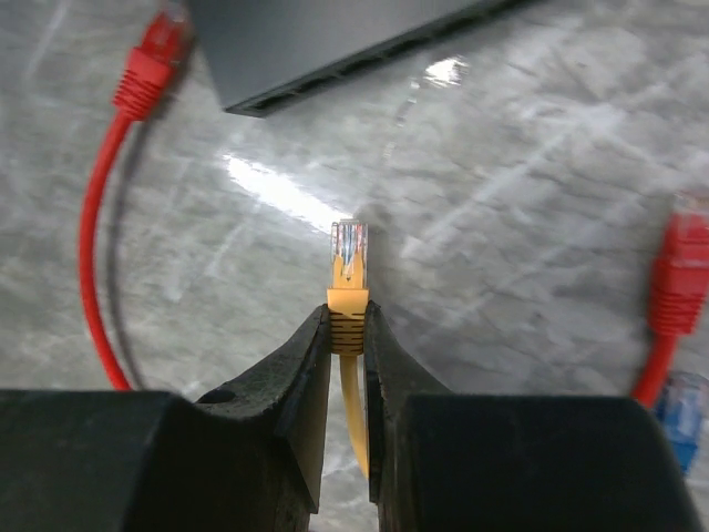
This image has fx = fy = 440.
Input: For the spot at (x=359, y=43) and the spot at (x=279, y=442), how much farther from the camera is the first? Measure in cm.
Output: 5.2
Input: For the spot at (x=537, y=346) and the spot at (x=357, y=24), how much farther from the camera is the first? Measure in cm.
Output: 3.3
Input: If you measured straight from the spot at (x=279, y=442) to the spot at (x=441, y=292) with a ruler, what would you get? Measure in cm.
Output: 9.7
